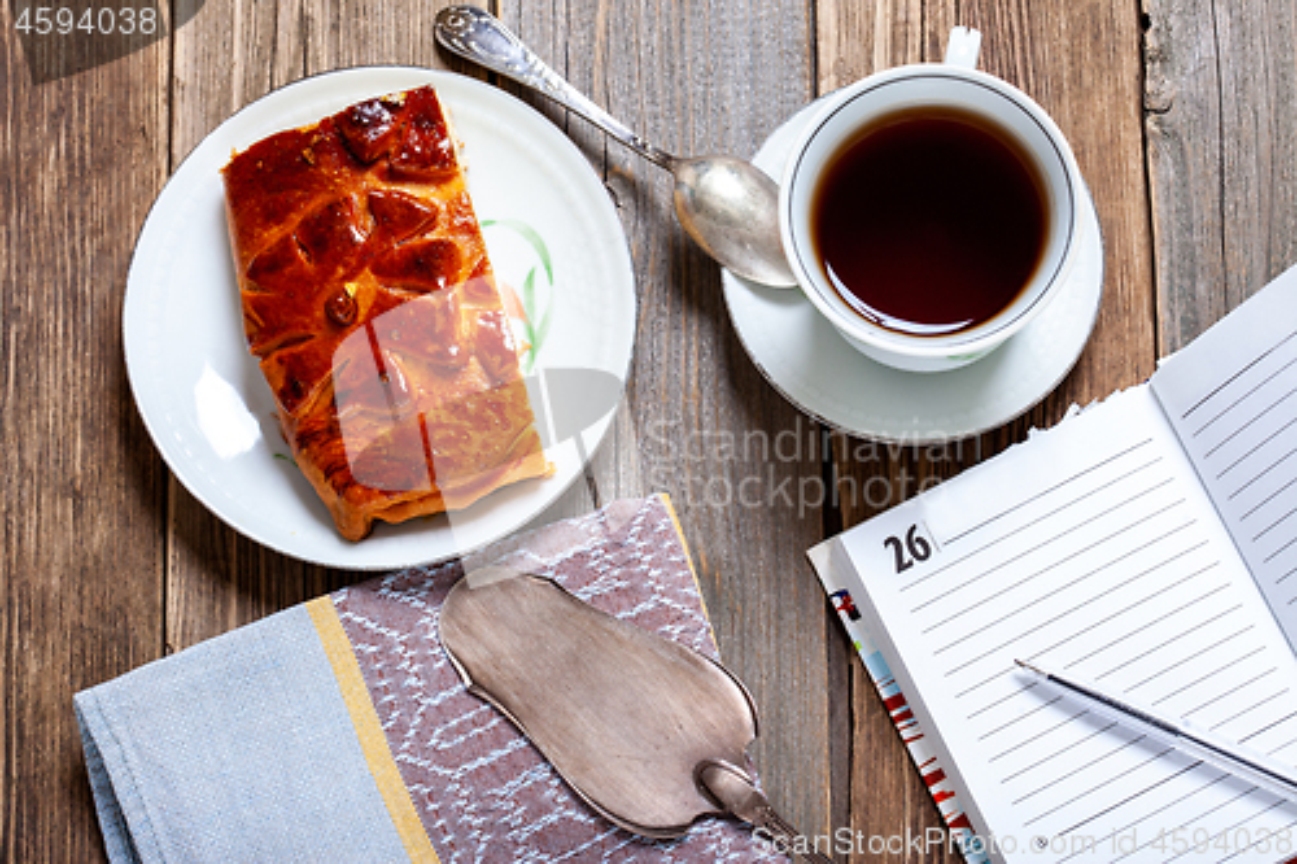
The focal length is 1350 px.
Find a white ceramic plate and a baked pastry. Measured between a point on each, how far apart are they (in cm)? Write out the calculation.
White ceramic plate: at (229, 380), depth ≈ 52.7 cm
Baked pastry: at (380, 312), depth ≈ 49.6 cm
Difference across the image ≈ 6.9 cm
Depth difference = 52.7 - 49.6 = 3.1 cm
Total distance = √(difference across the image² + depth difference²) = √(6.9² + 3.1²) = 7.6 cm
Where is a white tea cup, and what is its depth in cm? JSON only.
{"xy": [958, 99], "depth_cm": 47.2}
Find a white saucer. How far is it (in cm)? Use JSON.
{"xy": [896, 390], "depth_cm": 50.1}
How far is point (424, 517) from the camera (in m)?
0.52
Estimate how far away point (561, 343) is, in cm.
52.9
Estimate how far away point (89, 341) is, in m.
0.54
